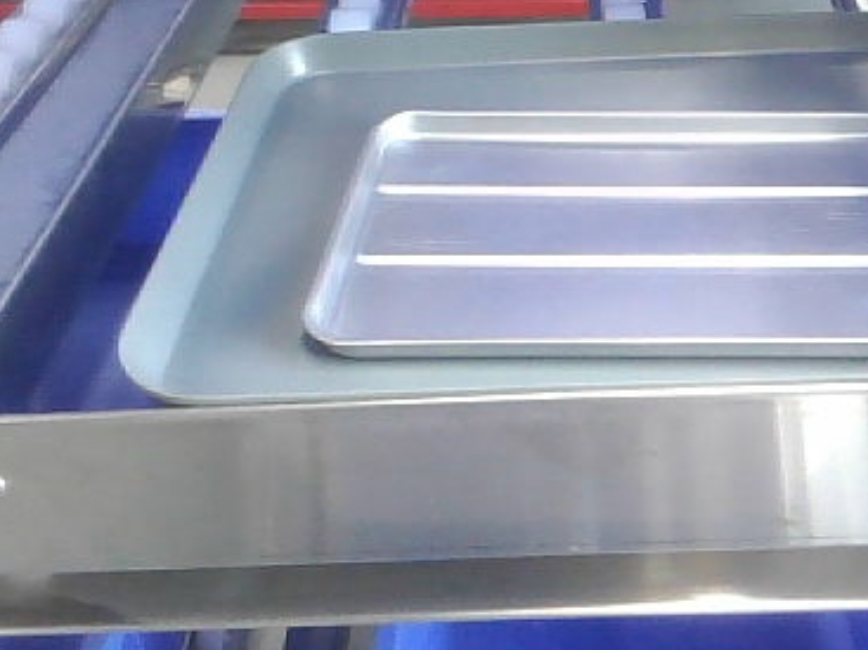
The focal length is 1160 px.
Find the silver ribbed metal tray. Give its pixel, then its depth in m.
(450, 232), 0.433 m
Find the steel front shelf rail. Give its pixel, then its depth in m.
(866, 495), 0.354 m
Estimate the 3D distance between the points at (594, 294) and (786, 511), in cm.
9.6
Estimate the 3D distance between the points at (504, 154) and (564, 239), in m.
0.070
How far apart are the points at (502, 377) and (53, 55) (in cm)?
38.4
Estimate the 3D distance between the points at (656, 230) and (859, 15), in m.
0.276
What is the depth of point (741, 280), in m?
0.406
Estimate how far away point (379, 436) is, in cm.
33.6
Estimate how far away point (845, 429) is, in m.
0.338
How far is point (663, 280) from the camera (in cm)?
40.6
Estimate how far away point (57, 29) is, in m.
0.646
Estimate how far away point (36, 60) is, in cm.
61.1
